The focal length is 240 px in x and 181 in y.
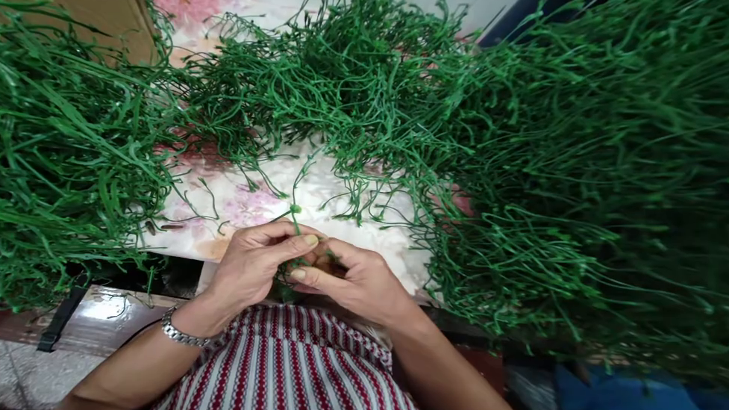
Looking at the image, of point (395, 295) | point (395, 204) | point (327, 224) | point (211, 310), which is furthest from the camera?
point (395, 204)

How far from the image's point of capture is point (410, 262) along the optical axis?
0.986 feet

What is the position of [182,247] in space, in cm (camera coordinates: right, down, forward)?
(-19.2, 5.9, 20.6)

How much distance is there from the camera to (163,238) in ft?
0.659

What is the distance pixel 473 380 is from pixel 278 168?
1.130 feet

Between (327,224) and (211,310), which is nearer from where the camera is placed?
(211,310)

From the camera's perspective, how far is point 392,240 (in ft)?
1.004

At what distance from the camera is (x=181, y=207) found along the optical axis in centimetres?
22.3

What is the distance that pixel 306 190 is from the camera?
29.4 centimetres

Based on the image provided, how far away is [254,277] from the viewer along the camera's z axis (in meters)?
0.155

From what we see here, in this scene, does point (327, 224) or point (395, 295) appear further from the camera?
point (327, 224)

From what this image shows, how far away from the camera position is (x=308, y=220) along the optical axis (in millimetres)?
278

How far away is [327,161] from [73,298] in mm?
611

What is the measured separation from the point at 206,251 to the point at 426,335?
0.755 feet

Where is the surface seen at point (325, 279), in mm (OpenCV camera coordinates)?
(-32, 87, 205)

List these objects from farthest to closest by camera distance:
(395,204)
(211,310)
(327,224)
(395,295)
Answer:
1. (395,204)
2. (327,224)
3. (395,295)
4. (211,310)

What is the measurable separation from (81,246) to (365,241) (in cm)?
27.8

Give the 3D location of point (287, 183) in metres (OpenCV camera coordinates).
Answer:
(-0.094, -0.037, 0.289)

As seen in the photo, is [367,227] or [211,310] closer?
[211,310]

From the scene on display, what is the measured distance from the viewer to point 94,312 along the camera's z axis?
0.996 feet

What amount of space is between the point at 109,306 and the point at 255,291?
0.479m

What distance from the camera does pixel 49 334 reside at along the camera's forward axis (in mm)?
258

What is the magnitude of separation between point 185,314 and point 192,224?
12.4 cm
